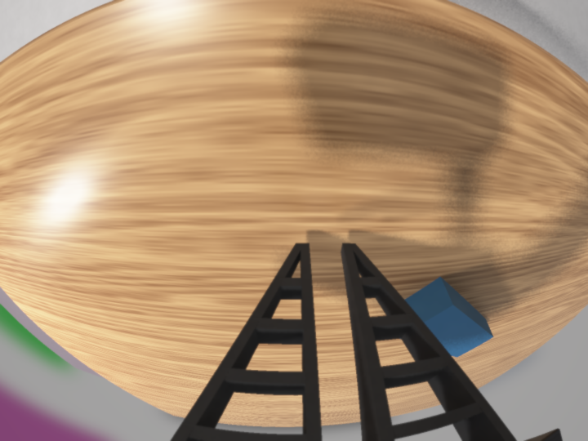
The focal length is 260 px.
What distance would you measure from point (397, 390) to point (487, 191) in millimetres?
359

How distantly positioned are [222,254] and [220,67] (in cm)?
7.7

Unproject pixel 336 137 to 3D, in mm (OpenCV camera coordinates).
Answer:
(14, -26, 79)

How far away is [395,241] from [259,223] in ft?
0.196

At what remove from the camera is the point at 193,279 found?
12.4 centimetres

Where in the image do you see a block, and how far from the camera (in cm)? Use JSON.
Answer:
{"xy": [450, 317], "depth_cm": 12.2}

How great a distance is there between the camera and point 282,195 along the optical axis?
0.305 feet

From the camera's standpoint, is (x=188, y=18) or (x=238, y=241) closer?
(x=188, y=18)

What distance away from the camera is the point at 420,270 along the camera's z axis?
124 mm

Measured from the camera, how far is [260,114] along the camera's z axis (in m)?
0.074

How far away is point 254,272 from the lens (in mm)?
120

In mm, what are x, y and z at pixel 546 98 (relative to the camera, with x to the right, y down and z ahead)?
(104, -50, 62)

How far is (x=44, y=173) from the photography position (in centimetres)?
8.0

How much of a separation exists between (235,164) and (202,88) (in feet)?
0.091

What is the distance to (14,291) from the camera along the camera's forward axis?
154mm

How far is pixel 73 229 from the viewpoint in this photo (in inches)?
3.97

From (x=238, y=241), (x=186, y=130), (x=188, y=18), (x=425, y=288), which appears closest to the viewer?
(x=188, y=18)

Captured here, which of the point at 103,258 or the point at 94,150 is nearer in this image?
the point at 94,150
